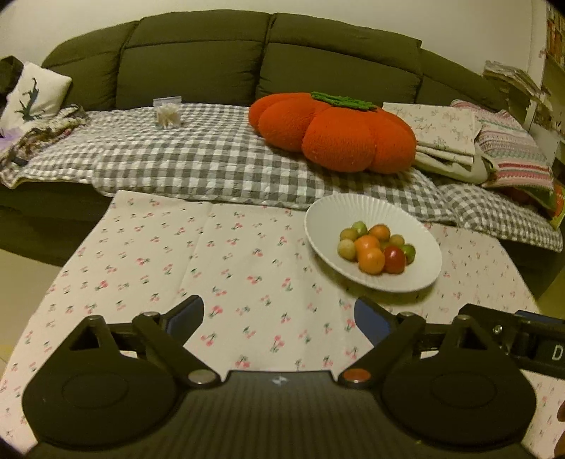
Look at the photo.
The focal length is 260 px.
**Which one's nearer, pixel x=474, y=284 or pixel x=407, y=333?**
Pixel x=407, y=333

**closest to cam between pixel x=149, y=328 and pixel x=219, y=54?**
Pixel x=149, y=328

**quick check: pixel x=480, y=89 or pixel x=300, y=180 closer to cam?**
Pixel x=300, y=180

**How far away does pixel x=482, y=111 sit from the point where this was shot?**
Roughly 604 mm

